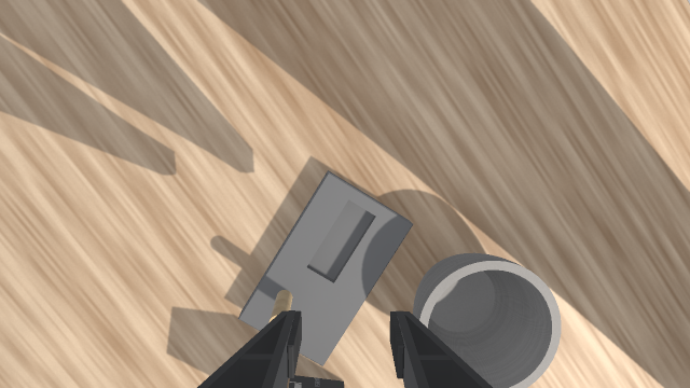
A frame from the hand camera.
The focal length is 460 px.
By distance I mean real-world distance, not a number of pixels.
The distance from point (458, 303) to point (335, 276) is 5.7 cm.
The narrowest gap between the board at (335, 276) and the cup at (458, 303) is 1.5 cm.
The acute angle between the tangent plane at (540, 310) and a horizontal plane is 86°.
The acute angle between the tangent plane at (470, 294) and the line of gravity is 90°.
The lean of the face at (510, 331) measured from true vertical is 14°.
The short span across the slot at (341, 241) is 1.3 cm.
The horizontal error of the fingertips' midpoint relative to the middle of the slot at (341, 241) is 1.0 cm.
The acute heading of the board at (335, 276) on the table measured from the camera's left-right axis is 58°.
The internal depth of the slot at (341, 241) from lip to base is 0.5 cm.
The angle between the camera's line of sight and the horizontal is 83°.
